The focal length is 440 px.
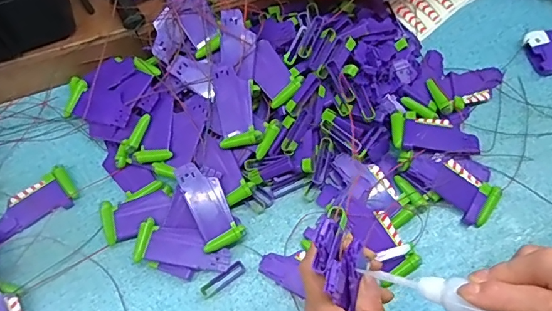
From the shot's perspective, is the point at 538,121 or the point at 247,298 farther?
the point at 538,121

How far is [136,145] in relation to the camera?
45.8 cm

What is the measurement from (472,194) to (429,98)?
0.109 meters

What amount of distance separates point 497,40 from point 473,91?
91 millimetres

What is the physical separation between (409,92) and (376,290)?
23.3 cm

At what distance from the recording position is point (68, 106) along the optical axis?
495mm

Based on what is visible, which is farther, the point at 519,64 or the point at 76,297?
the point at 519,64

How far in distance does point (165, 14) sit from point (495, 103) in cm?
37.0

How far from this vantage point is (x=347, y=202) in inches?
16.70

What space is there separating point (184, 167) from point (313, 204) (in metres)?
0.135

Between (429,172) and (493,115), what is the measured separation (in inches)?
4.37

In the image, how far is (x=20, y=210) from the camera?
460 millimetres

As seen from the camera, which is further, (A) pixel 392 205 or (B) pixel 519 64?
(B) pixel 519 64

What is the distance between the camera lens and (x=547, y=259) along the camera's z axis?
0.781ft

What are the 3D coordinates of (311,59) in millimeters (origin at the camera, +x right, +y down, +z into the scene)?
(37, -100, 463)

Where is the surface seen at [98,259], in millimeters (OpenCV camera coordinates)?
(-176, 104, 441)

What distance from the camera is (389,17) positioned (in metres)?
0.517

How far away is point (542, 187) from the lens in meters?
0.447

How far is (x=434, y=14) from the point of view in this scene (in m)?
0.529

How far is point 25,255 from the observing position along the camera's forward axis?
446 millimetres

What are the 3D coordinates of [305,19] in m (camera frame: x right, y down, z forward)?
(0.032, -0.147, 0.478)
